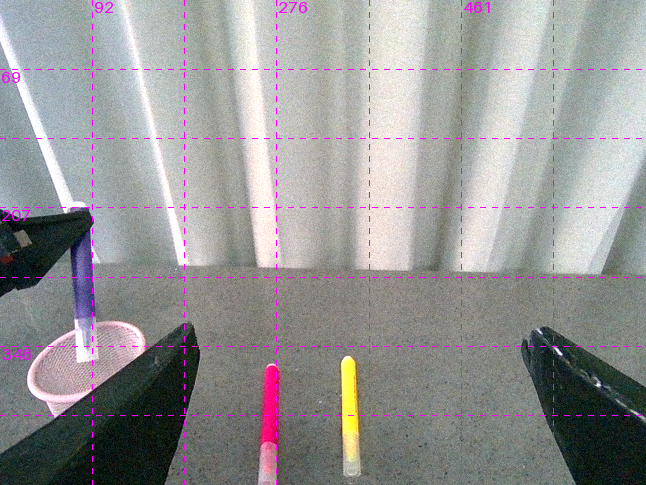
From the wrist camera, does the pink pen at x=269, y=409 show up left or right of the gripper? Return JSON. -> {"value": "left"}
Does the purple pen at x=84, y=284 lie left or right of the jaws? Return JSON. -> {"value": "left"}
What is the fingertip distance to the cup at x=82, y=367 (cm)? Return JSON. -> {"value_cm": 35.3}
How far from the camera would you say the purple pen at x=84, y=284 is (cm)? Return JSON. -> {"value_cm": 33.2}
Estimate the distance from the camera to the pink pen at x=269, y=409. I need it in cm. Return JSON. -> {"value_cm": 40.6}
